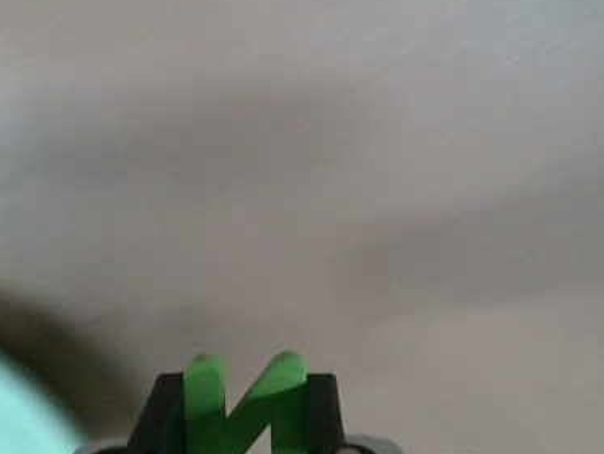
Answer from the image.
- camera range to the surface at (230, 208): 234 millimetres
- depth to the surface at (472, 389): 249 millimetres
- measured distance the surface at (472, 389) to the surface at (523, 391): 19 millimetres
- the surface at (255, 154) observed depth: 229 millimetres
- the surface at (523, 391) depth: 249 millimetres
- the surface at (195, 335) depth value: 246 millimetres
- the surface at (136, 270) depth: 240 millimetres
